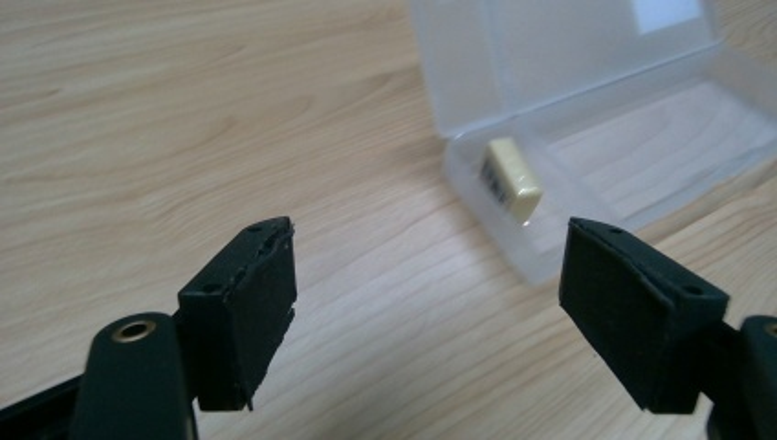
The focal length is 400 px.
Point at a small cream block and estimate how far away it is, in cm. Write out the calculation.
Location: (510, 180)
Endpoints: (489, 144), (530, 213)
Size in the image = √((530 − 489)² + (213 − 144)²) = 80 px
Actual size ≈ 3.6 cm
Distance from the camera = focal length × actual size ÷ size in the image = 400 × 3.6 ÷ 80 = 18.0 cm
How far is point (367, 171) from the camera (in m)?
0.19
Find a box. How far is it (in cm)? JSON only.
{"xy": [633, 105], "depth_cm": 23.9}
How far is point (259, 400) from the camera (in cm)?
13.3
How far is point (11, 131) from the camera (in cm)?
19.1
